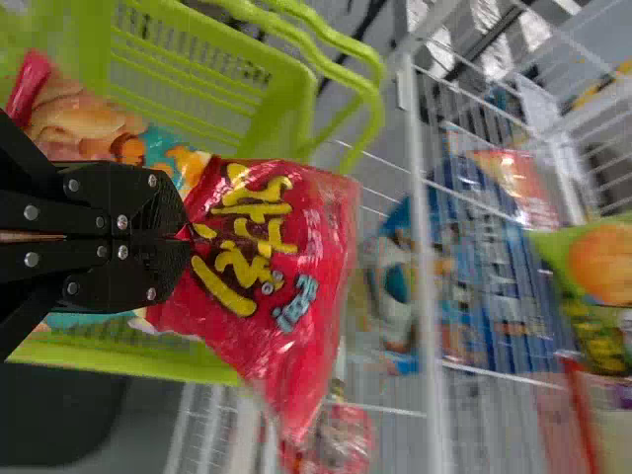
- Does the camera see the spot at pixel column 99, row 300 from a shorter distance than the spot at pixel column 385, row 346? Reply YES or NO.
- YES
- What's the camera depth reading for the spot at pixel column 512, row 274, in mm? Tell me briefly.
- Depth: 425 mm.
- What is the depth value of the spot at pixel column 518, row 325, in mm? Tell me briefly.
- The spot at pixel column 518, row 325 sits about 405 mm away.
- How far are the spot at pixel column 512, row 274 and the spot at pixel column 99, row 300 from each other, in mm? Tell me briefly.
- Estimated: 415 mm.
